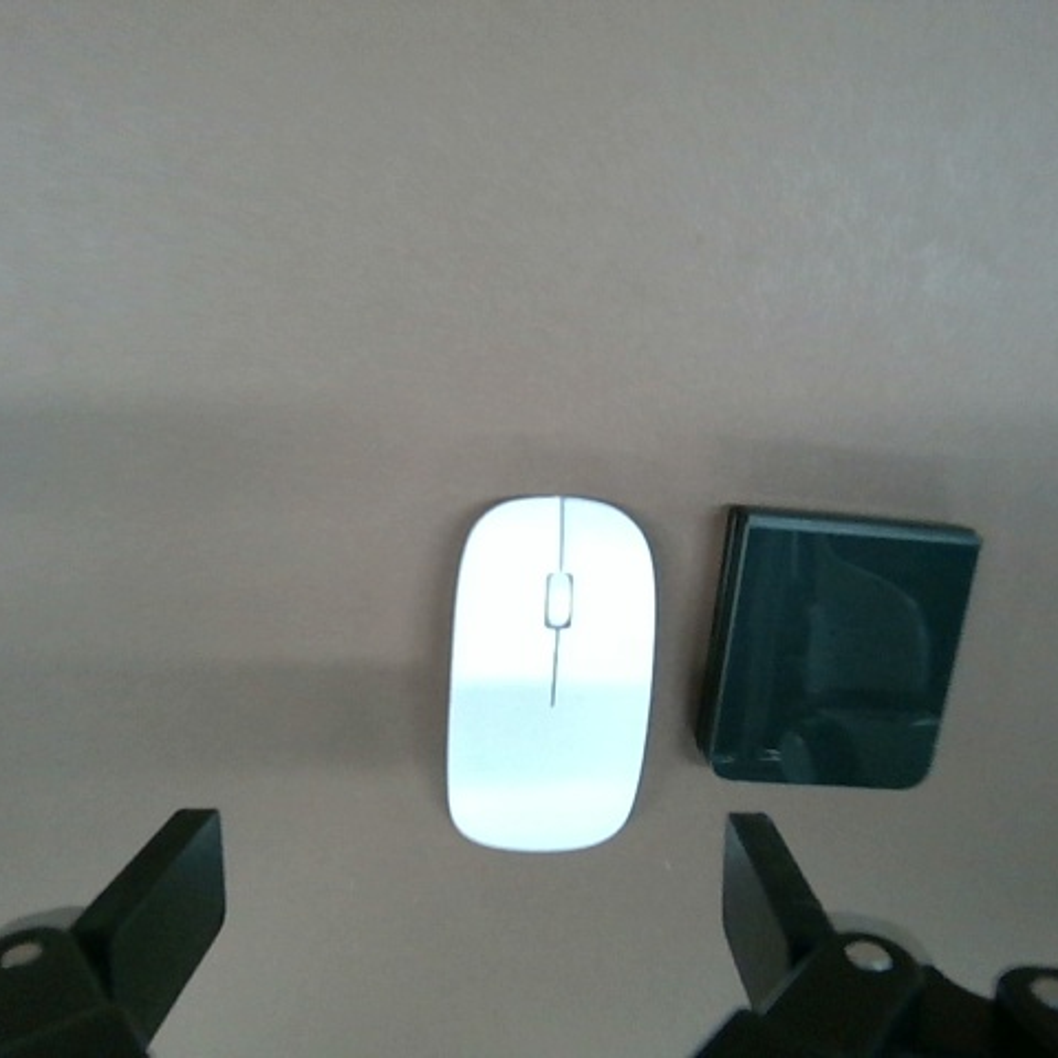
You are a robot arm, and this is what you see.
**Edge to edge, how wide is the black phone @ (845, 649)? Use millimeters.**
~75 millimeters.

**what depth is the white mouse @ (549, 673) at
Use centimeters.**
~24 centimeters.

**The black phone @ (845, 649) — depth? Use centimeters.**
~25 centimeters.

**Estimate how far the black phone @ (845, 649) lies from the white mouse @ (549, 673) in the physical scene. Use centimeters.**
~9 centimeters.

